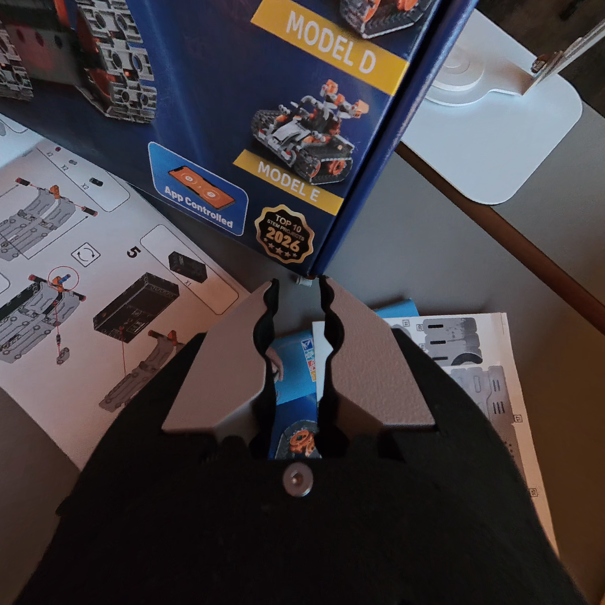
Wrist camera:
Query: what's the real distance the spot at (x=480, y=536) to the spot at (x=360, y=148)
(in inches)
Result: 3.7
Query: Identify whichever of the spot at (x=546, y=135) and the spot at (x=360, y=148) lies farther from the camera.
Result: spot at (x=546, y=135)
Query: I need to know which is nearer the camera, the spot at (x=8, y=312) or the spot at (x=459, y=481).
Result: spot at (x=459, y=481)
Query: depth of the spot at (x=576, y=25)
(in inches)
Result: 53.5
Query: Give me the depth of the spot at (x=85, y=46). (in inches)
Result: 3.4
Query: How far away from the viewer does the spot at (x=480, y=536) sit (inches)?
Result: 1.7
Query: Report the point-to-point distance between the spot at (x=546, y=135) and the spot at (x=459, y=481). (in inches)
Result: 11.3
